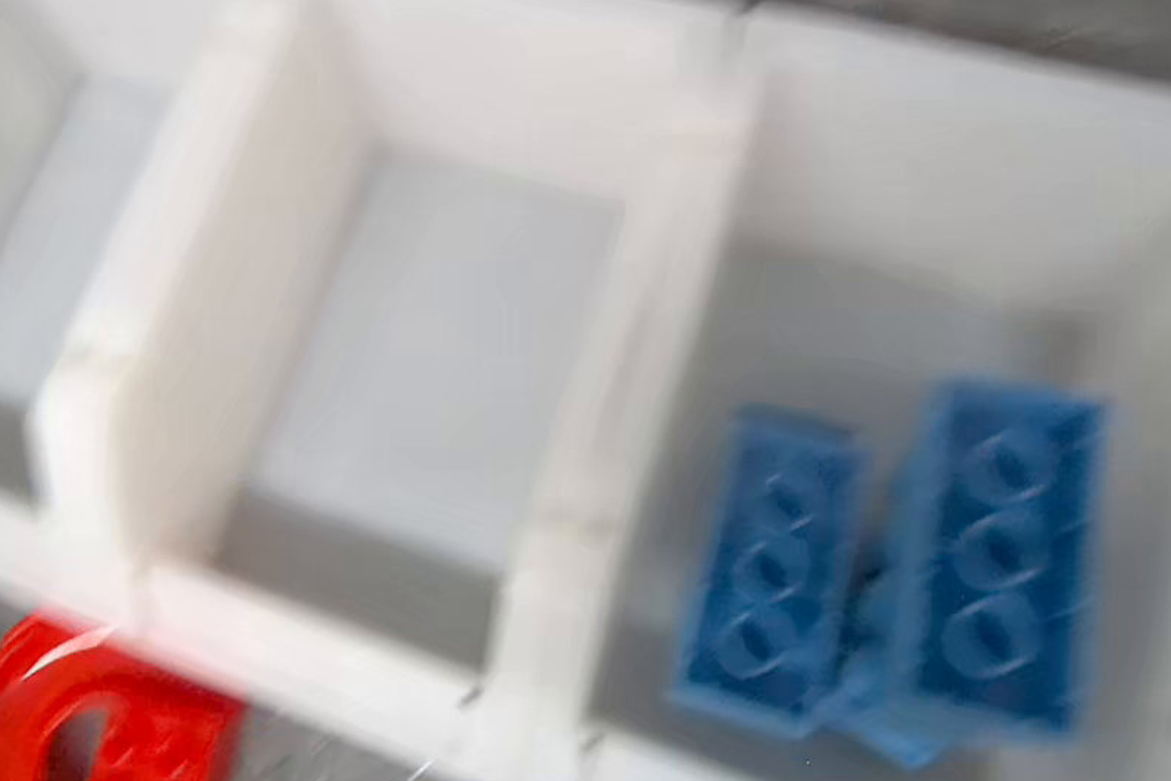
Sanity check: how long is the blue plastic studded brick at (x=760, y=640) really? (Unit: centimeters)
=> 6.8 cm.
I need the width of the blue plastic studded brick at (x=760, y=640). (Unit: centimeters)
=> 3.1 cm.
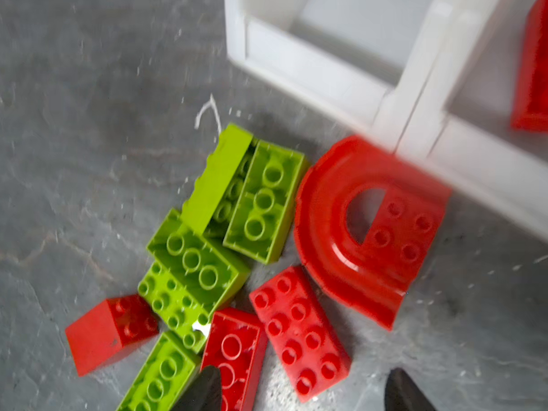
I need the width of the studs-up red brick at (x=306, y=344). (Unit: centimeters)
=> 3.4 cm.
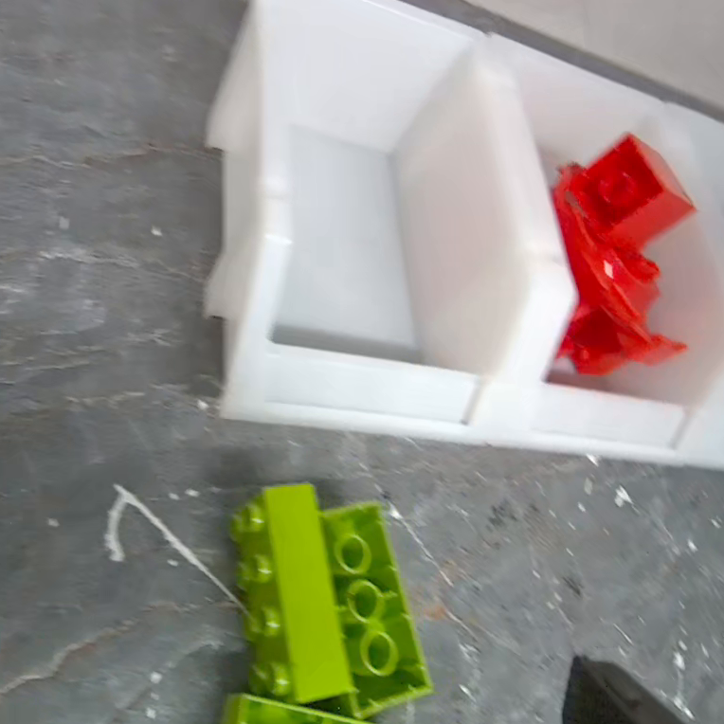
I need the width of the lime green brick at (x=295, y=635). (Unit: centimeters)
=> 3.2 cm.
